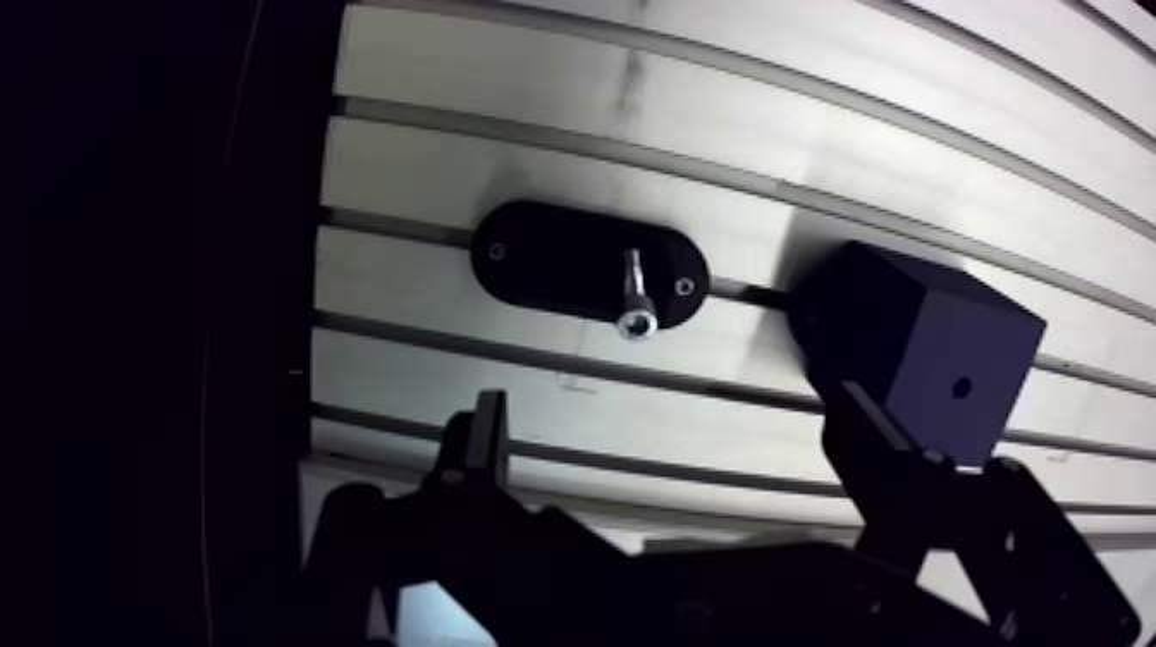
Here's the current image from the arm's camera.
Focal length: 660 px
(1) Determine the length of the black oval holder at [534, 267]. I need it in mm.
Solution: about 106 mm
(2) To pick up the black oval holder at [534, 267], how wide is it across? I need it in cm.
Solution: about 4.5 cm
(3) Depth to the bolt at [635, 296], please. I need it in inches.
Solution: about 9.8 in
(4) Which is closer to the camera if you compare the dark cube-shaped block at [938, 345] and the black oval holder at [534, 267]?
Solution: the dark cube-shaped block
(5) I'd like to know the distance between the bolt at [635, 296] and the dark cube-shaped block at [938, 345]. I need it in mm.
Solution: about 124 mm
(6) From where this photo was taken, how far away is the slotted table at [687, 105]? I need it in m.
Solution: about 0.264 m
